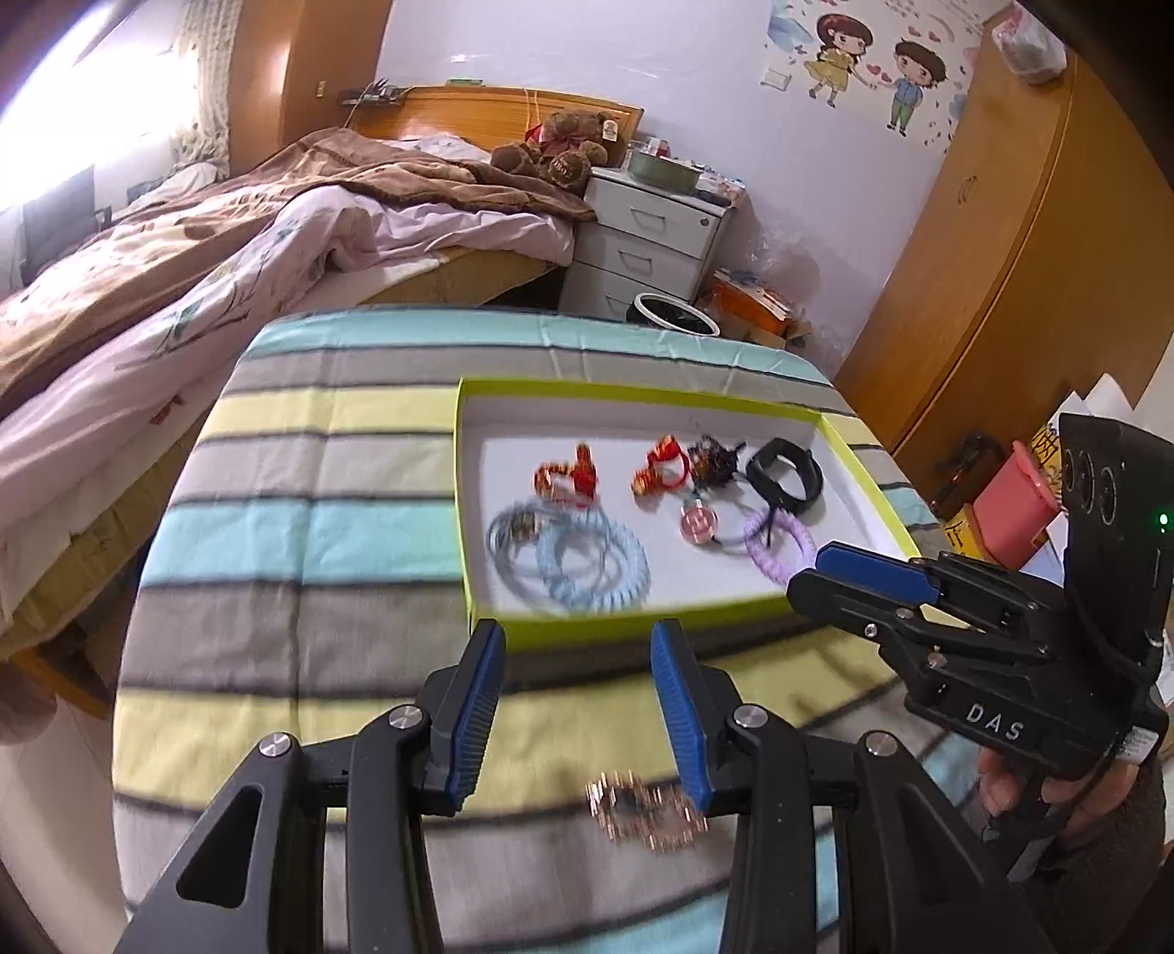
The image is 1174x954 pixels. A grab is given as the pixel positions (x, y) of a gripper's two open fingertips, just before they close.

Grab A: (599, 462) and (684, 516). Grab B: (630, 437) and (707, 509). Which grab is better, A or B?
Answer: B

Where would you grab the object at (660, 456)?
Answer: [[646, 448], [685, 499]]

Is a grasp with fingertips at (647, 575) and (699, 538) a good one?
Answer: No

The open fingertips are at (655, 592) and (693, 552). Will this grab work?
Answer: No

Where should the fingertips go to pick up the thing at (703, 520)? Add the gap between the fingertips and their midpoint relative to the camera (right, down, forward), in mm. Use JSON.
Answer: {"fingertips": [[658, 549], [721, 511]], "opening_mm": 56, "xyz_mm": [61, 8, 243]}

